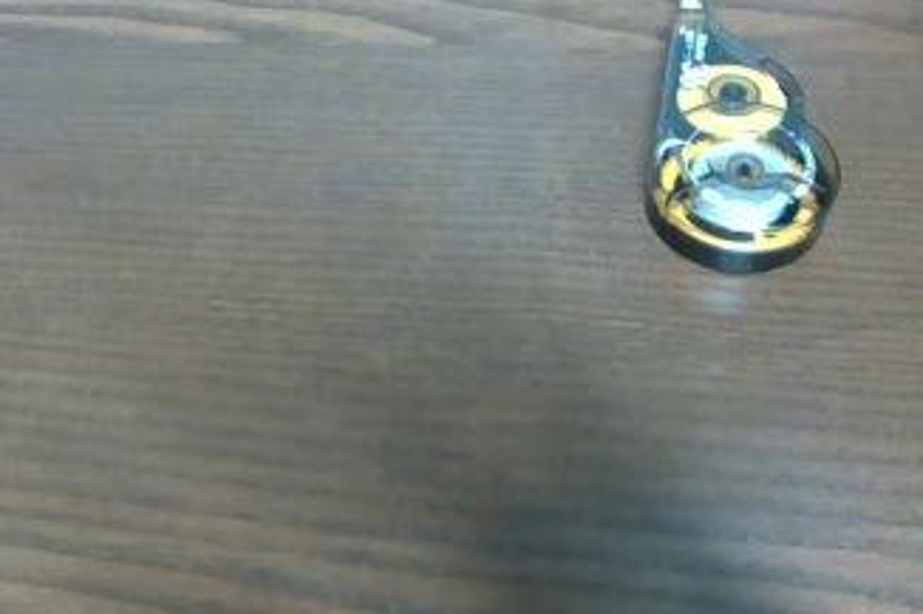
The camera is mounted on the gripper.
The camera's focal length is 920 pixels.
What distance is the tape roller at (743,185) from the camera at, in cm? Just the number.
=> 22.8
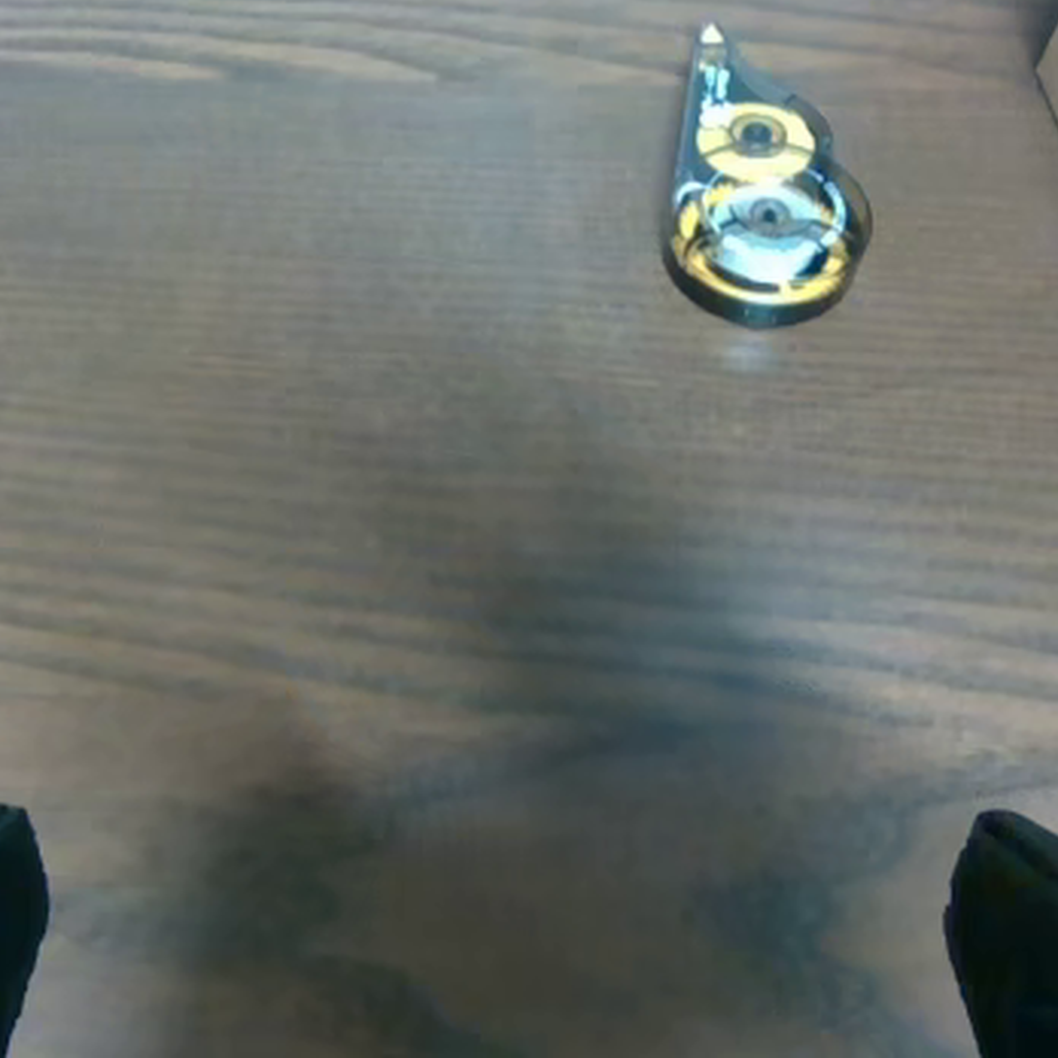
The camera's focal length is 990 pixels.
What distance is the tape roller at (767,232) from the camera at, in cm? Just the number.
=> 22.8
